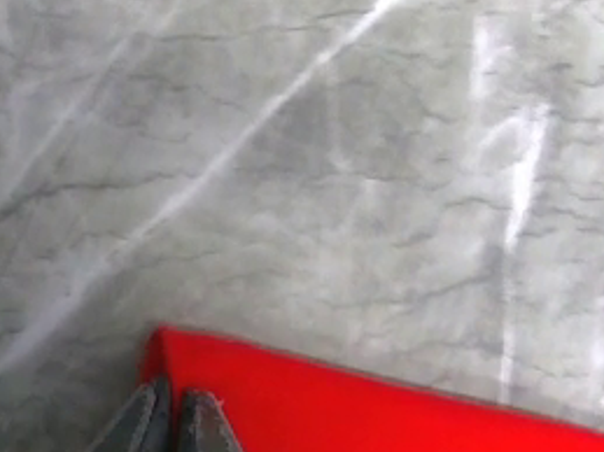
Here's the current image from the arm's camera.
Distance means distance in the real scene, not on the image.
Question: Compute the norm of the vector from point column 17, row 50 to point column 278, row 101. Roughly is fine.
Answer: ~48 millimeters

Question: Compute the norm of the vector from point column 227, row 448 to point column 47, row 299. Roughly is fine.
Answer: ~50 millimeters

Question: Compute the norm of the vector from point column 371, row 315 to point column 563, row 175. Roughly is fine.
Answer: ~58 millimeters

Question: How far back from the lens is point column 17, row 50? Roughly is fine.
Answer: Depth: 142 millimeters.

